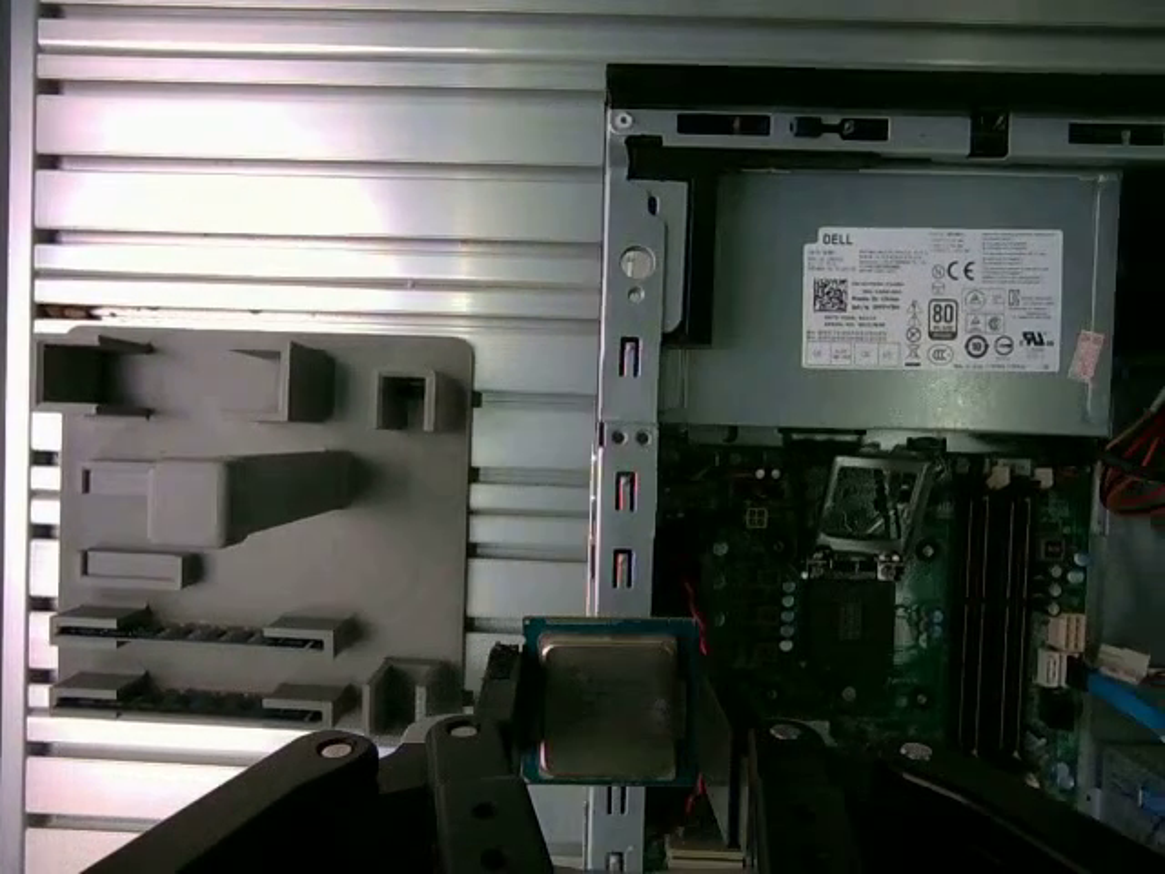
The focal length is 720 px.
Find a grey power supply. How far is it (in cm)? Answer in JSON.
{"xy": [892, 303], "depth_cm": 21.6}
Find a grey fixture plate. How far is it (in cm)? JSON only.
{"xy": [255, 528], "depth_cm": 26.5}
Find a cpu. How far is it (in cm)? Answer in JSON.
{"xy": [608, 701], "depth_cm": 15.4}
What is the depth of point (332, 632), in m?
0.355
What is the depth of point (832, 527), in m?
0.356
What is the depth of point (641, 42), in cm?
37.0
